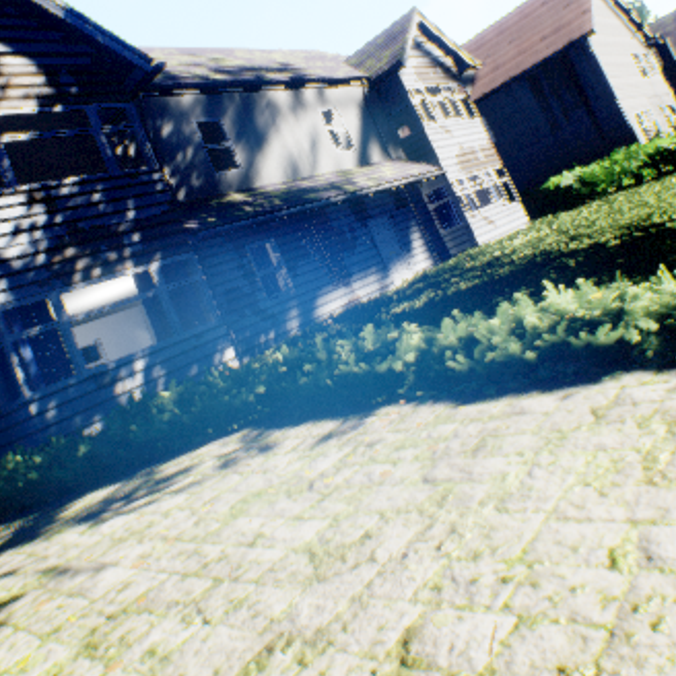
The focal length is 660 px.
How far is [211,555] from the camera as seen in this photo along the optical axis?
495 centimetres

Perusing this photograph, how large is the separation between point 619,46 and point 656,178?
10.8 metres

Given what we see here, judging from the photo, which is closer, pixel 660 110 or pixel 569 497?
pixel 569 497

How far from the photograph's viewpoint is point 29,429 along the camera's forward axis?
35.8ft

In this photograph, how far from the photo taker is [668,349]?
221 inches

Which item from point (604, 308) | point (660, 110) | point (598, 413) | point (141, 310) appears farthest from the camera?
point (660, 110)

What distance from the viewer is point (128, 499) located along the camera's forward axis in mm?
7181

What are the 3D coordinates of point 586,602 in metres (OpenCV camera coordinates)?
(1.02, 1.05, 3.02)

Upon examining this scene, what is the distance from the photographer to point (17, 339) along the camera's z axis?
10.8 meters

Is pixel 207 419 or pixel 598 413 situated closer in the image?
pixel 598 413

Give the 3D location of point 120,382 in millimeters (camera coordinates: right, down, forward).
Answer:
(-3843, 674, 11809)

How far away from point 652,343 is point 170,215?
402 inches

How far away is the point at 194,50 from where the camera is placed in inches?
904

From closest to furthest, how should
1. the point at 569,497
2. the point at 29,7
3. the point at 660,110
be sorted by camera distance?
the point at 569,497 < the point at 29,7 < the point at 660,110

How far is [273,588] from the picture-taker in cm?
414

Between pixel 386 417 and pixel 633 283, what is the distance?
131 inches

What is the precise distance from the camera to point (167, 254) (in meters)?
13.1

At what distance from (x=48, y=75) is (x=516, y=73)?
998 inches

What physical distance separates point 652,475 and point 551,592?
1.08 metres

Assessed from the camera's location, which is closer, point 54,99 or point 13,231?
point 13,231

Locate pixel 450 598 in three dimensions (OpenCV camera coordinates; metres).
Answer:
(0.52, 1.17, 3.40)

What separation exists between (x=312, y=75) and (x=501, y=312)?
16.1 m

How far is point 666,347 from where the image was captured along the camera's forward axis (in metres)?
5.67
